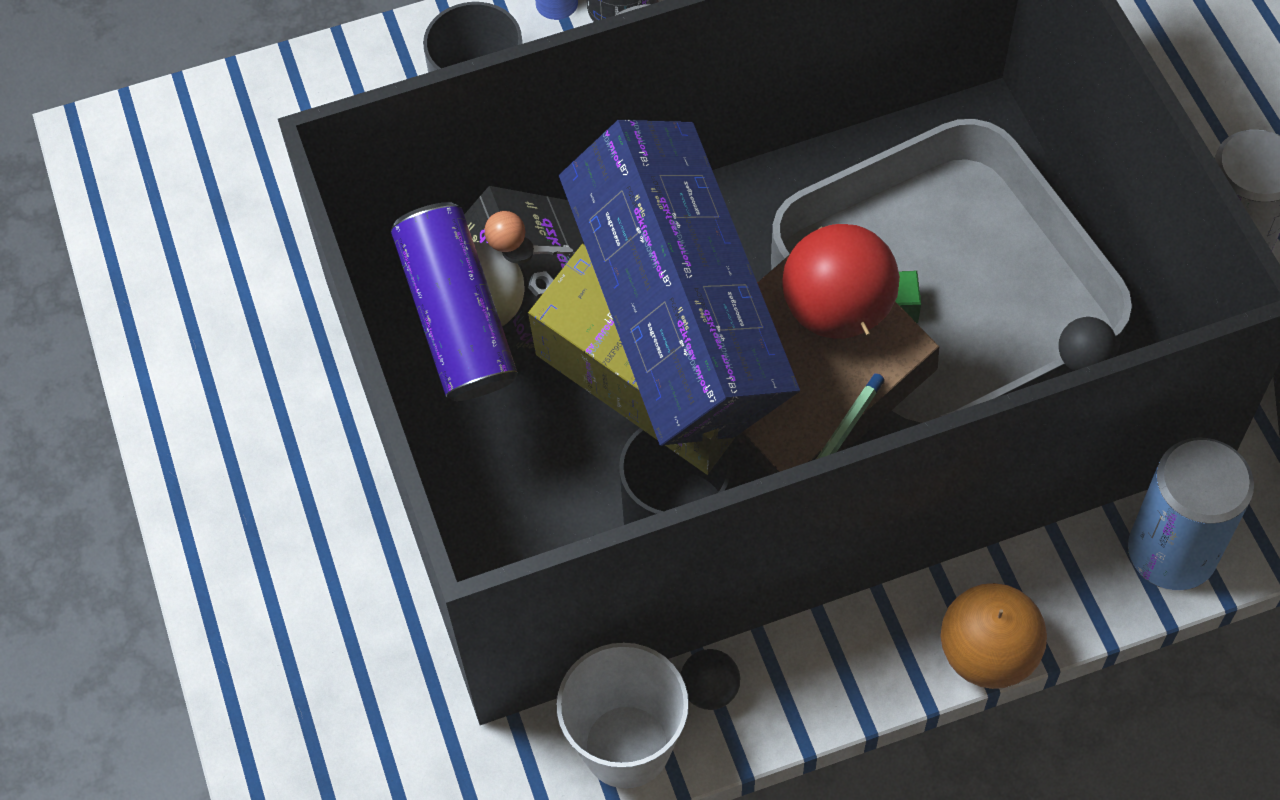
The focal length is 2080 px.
### How far is the ball at (504, 231) from where the picture was taken?
~1.50 meters

### Camera-to-nut at (533, 284) range?
~1.54 meters

### Seen from the camera, which is farther off, the can at (1190, 513) or pixel (225, 361)?
pixel (225, 361)

### How far into the scene is pixel (582, 179), counting from the camera?
~1.42 meters

### How far into the scene is pixel (24, 393), counting from the camera?
~2.34 meters

### How much distance separates the camera from pixel (571, 537)?
~1.56 meters

